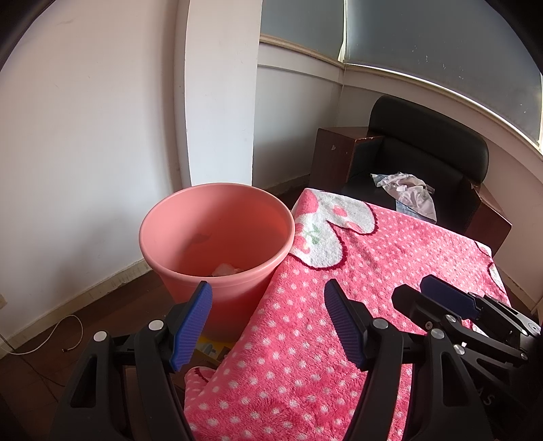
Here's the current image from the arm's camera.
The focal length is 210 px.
1. How far would I have to move to get from the black armchair at (427, 145) to the dark wooden cabinet at (335, 152) in a straight line?
0.652 metres
2. How far would I have to move to get from the pink plastic bin at (217, 233) to point (199, 60) in a straight line?
0.522 metres
3. How far would I have to move to get from the pink polka-dot blanket at (376, 283) to the white pillar at (221, 91) in a straight line?
0.674 metres
4. How far would I have to move to get from point (166, 278) to point (305, 397) in a straight line?
0.193 metres
5. How far would I have to move to get from point (416, 257) to point (385, 294) in a straight line?
0.123 metres
6. How far would I have to move to get from point (286, 351) to point (324, 395) in a straight line?
0.061 metres
7. Could you estimate how far the pink plastic bin at (217, 233) is from the camera?
0.428 metres
